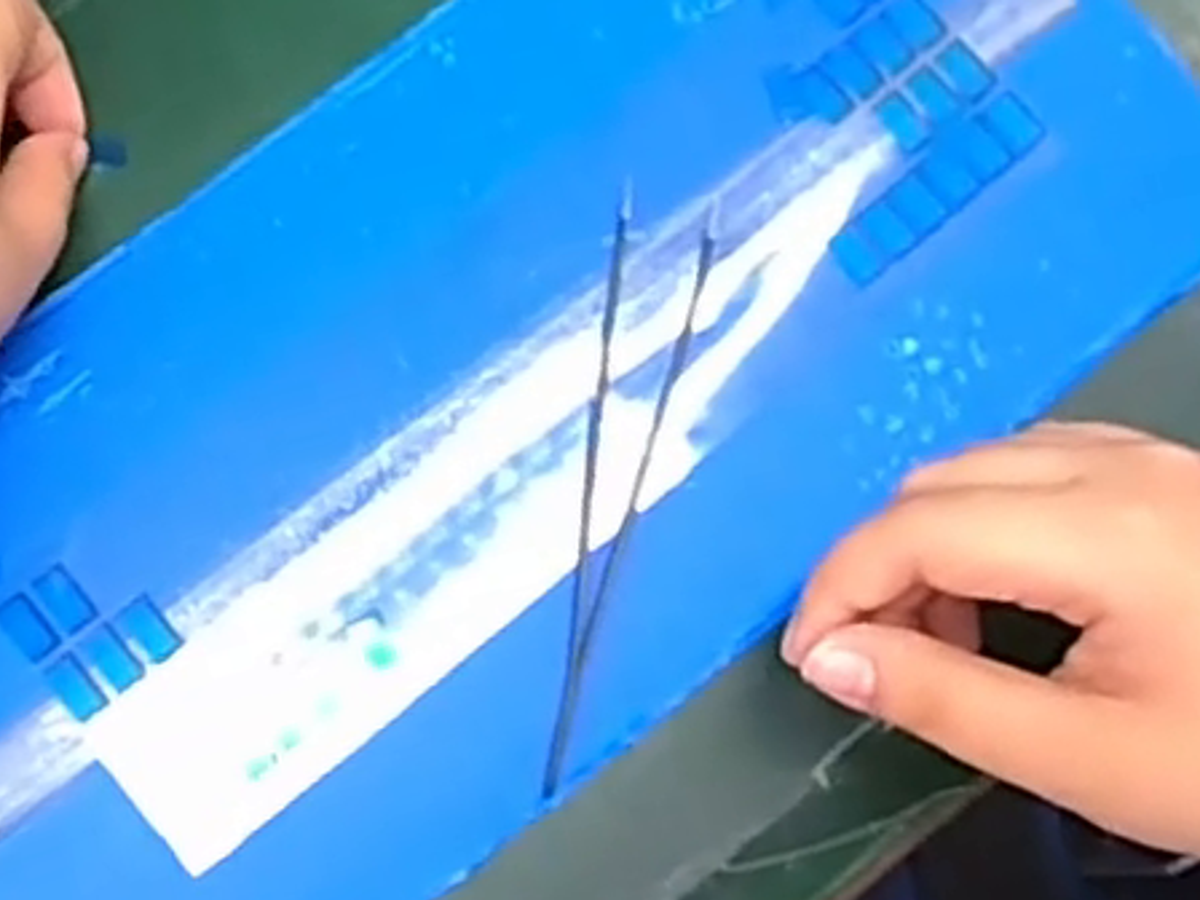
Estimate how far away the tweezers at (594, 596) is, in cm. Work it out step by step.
Edges: (718, 203), (544, 796)
Actual size across the line of sight ≈ 13.1 cm
Size in the image = √((718 − 544)² + (796 − 203)²) = 618 px
Focal length ≈ 1670 px
Distance = focal length × actual size ÷ size in the image = 1670 × 13.1 ÷ 618 = 35.4 cm
